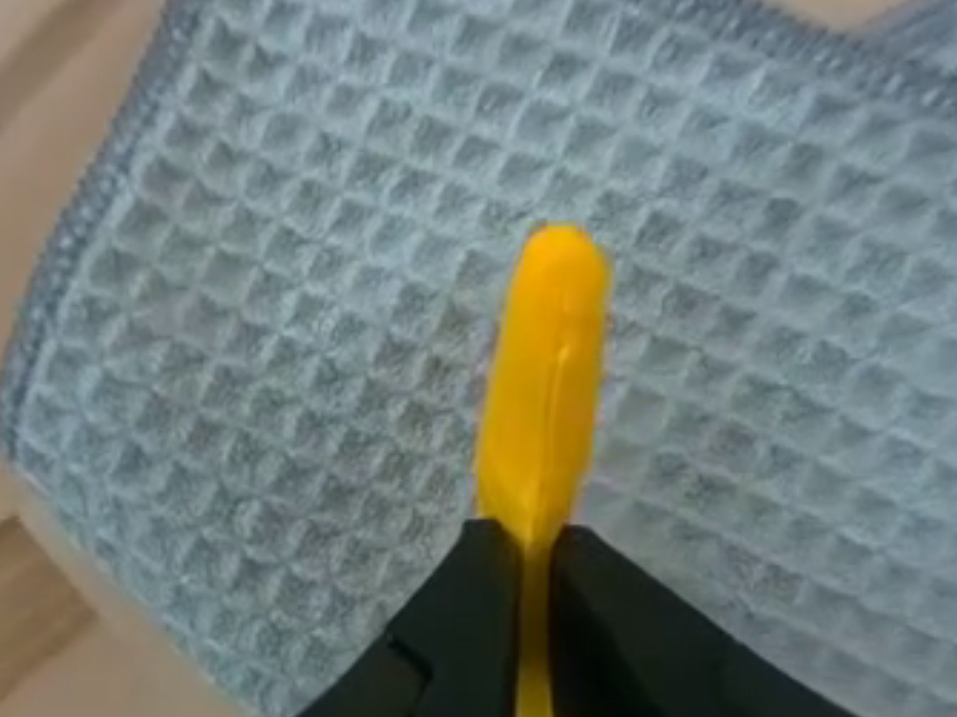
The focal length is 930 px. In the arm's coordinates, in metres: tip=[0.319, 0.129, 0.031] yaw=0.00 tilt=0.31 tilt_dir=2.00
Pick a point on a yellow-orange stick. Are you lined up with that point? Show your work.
Yellow-orange stick: pixel (540, 394)
Where the gripper would land: (543, 477)
Offset right in the picture ~ 0.002 m
Offset up in the picture ~ 0.020 m
Picture right, in the arm's axes = (cos(yaw), sin(yaw)) = (cos(0.00), sin(0.00)) = (1.000, 0.000)
Picture up, in the arm's axes = (-sin(yaw), cos(yaw)) = (0.000, 1.000)
Move = offset right * picture right + offset up * picture up = 0.002 * (1.000, 0.000) + 0.020 * (0.000, 1.000) = (0.002, 0.020) m
Goal = tip + move = (0.319, 0.129) + (0.002, 0.020) = (0.321, 0.149) m
Distance to move = sqrt(0.002**2 + 0.020**2) = 0.02010 m
Lined up (within 0.02 m)? 0.02010 >= 0.02, so no
